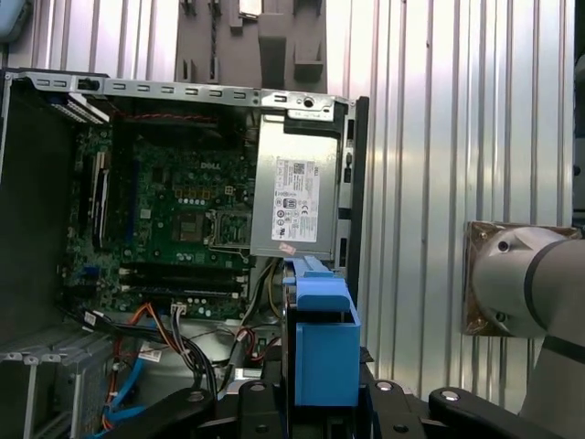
What's the depth of pixel (343,83) in this frame?
A) 51.8 centimetres B) 33.7 centimetres
Answer: A
From the camera, how far is pixel (36,343)?
A) 19.7 centimetres B) 38.0 centimetres C) 73.5 centimetres D) 142.0 centimetres
Answer: B
What's the straight distance from pixel (80,305) over to pixel (365,384)?
A) 45.1 centimetres B) 21.3 centimetres
Answer: A
Which is closest to the camera between pixel (365,384) and pixel (568,358)?
A) pixel (365,384) B) pixel (568,358)
Answer: A
